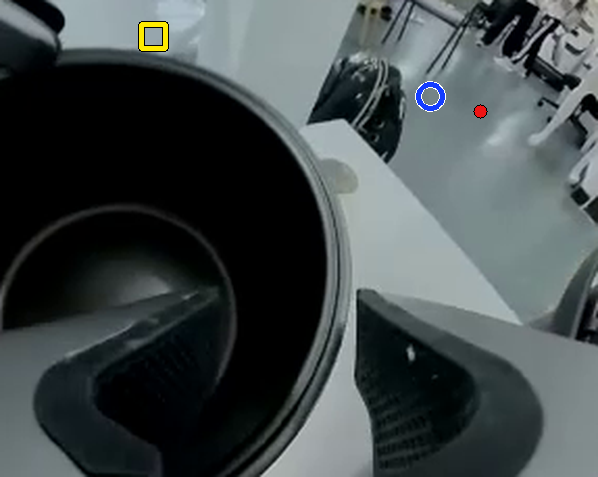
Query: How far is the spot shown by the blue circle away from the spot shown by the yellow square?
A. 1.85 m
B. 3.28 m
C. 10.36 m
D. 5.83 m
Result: A
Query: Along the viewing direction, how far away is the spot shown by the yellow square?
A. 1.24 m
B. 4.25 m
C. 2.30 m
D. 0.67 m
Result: D
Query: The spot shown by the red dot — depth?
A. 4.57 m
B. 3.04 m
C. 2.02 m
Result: C
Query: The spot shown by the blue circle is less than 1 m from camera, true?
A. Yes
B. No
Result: B
